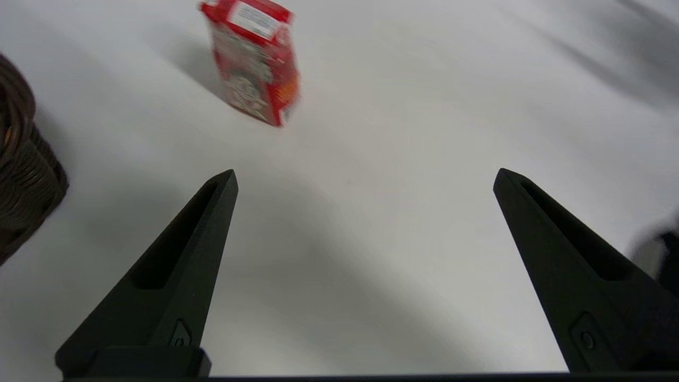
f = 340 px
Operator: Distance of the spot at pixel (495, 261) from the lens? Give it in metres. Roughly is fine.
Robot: 0.24 m from the camera.
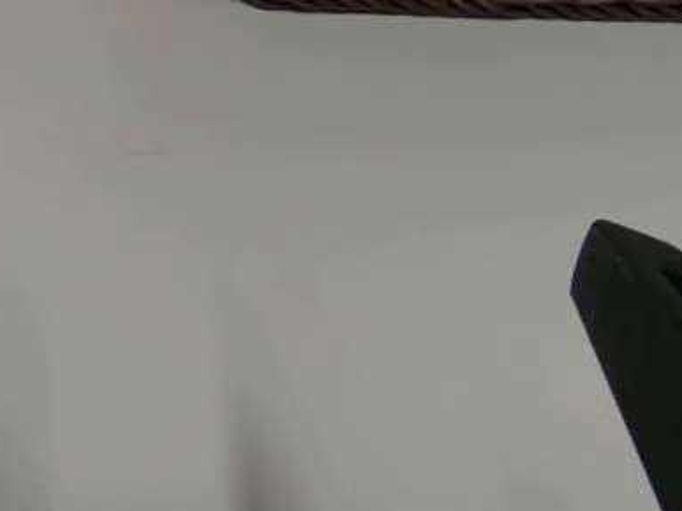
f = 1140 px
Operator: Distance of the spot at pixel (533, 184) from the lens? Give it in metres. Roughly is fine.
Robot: 0.35 m from the camera.
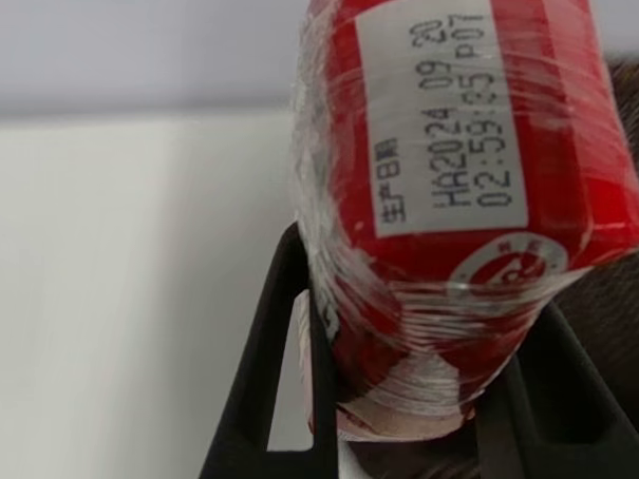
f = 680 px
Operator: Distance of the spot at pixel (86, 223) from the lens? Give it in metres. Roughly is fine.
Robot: 0.43 m from the camera.
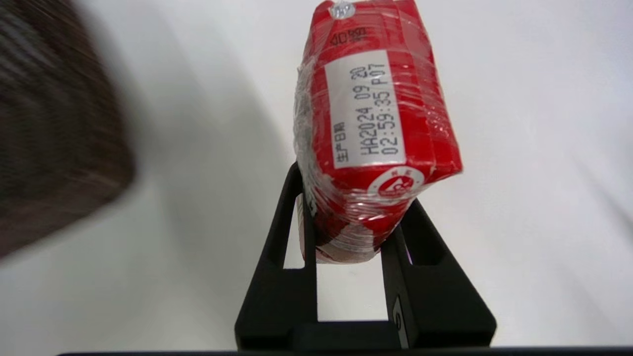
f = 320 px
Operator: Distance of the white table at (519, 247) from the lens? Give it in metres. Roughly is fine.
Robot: 0.27 m from the camera.
